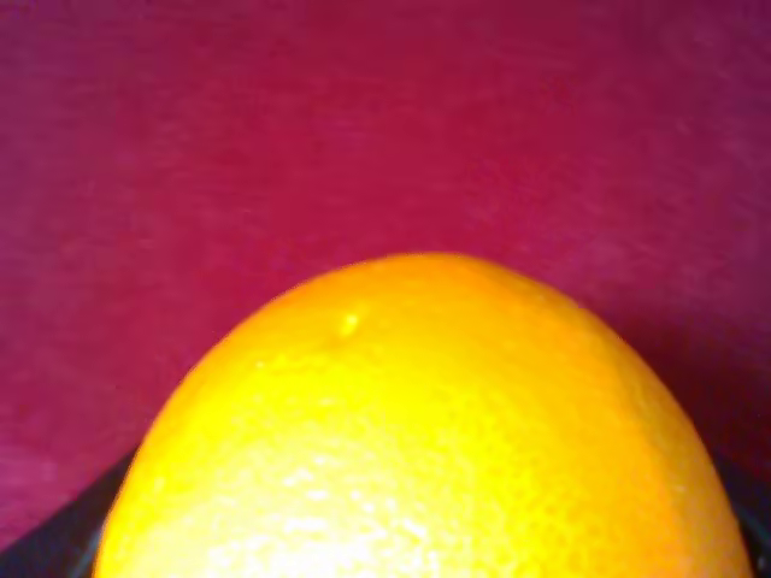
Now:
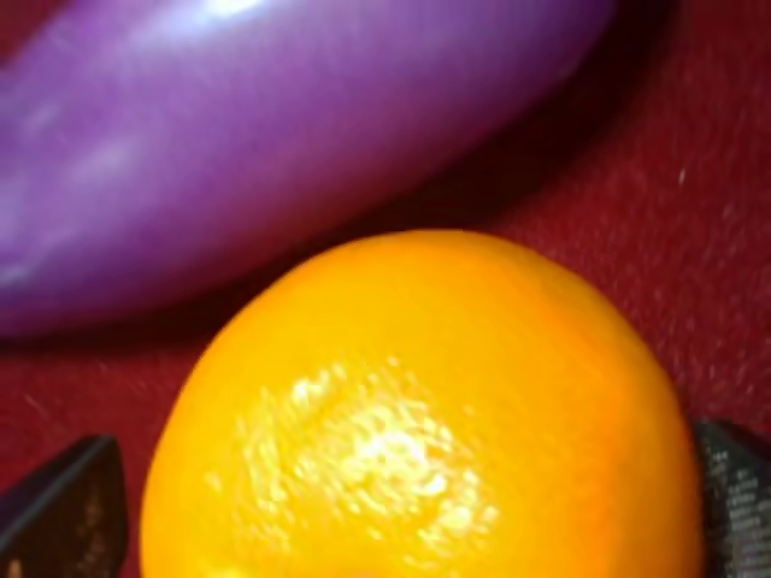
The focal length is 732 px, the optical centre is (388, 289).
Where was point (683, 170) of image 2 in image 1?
out of view
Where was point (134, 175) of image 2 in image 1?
out of view
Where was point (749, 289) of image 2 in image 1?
out of view
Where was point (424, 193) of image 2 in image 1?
out of view
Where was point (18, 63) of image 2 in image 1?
out of view
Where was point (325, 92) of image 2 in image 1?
out of view
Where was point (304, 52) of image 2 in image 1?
out of view
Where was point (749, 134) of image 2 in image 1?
out of view
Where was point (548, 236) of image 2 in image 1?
out of view
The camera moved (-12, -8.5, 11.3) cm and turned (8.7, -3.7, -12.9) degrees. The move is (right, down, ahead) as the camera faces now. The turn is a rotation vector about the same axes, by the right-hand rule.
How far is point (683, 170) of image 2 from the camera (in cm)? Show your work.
Same point in image 1: out of view, so can't triangulate
Depth ≈ 13.2 cm
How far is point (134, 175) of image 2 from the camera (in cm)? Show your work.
Same point in image 1: out of view, so can't triangulate
Depth ≈ 10.3 cm
